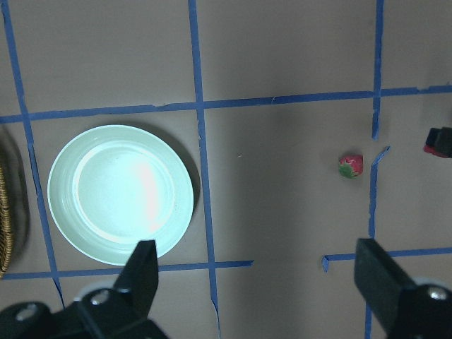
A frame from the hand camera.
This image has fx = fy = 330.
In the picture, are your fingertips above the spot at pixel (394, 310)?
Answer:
Yes.
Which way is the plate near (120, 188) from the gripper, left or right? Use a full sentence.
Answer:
Relative to the end effector, the plate near (120, 188) falls on the left.
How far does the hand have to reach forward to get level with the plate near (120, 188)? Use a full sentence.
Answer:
Measured along the approach axis, the fingertips are short of the plate near (120, 188) by 11.8 inches.
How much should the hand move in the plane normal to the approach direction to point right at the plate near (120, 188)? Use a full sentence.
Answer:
To center the plate near (120, 188) on the tool axis, the gripper moves 6.9 inches to the left and 2.1 inches down.
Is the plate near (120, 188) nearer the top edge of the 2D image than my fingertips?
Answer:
Yes.
